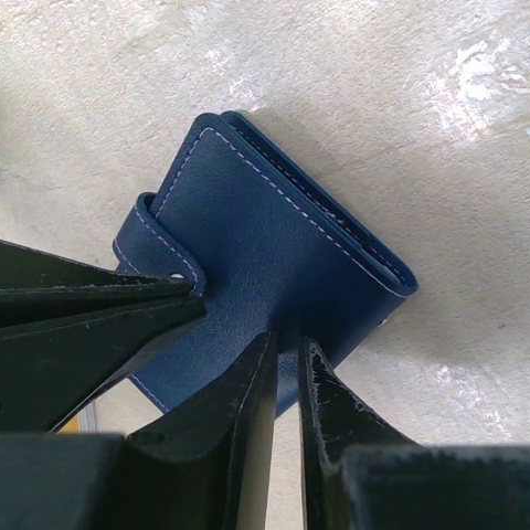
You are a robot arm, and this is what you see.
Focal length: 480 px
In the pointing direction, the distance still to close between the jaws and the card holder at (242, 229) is 0.8 inches.
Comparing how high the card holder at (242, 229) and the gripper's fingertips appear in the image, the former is higher.
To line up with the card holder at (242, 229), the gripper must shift left.
